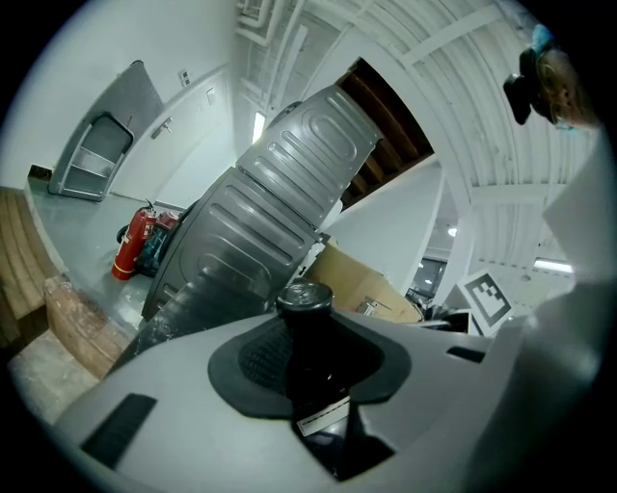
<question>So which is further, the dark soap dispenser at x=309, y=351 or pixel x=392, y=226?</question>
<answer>That's pixel x=392, y=226.</answer>
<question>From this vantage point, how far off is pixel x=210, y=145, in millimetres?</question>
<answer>That's 2128 millimetres.</answer>
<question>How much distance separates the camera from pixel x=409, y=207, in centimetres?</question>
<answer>Roughly 129.7 centimetres from the viewpoint.</answer>
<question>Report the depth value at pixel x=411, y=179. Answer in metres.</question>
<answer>Pixel x=411, y=179 sits about 1.470 metres away.</answer>
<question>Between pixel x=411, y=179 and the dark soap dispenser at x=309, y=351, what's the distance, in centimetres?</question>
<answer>205.9 centimetres or so.</answer>
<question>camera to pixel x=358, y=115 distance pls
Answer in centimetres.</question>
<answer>Somewhere near 70.2 centimetres.</answer>
